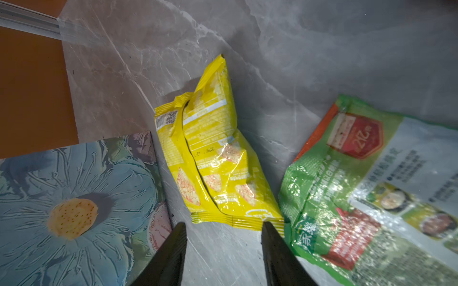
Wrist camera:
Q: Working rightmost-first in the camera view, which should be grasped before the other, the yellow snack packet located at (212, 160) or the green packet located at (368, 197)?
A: The green packet.
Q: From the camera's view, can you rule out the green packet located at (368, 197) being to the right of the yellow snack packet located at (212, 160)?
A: No.
